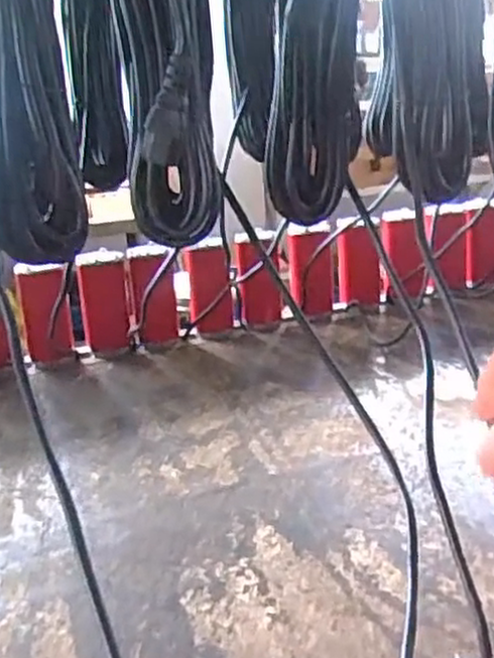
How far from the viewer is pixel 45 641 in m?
0.641

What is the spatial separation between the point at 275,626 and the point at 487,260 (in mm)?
1064

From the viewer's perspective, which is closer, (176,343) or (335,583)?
(335,583)

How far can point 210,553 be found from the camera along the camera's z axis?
73.6 centimetres

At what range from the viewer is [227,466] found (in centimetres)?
89.9

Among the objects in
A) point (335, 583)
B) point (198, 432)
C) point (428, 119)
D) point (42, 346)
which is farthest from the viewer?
point (42, 346)

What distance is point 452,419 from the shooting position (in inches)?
38.62

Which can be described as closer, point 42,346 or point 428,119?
point 428,119

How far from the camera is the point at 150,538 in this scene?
0.759 meters

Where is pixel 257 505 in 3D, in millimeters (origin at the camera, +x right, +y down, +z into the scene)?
(11, 189, 810)

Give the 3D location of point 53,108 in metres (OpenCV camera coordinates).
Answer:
(-0.137, -0.157, 0.521)

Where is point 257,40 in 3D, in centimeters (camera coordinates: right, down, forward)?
(1.2, -32.4, 82.3)

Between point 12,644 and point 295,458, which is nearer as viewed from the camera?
point 12,644

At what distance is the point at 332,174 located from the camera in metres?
0.636

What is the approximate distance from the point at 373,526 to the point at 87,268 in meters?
0.725

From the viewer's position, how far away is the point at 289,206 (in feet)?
1.975

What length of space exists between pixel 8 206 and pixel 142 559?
37.5 cm

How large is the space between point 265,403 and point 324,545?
35.2cm

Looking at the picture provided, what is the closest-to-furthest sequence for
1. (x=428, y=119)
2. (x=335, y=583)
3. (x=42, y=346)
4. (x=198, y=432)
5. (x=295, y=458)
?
(x=428, y=119)
(x=335, y=583)
(x=295, y=458)
(x=198, y=432)
(x=42, y=346)

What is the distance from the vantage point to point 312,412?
1.034 m

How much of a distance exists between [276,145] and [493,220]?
97.6 centimetres

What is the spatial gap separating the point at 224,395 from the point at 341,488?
0.310 meters

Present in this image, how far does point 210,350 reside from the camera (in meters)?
1.296
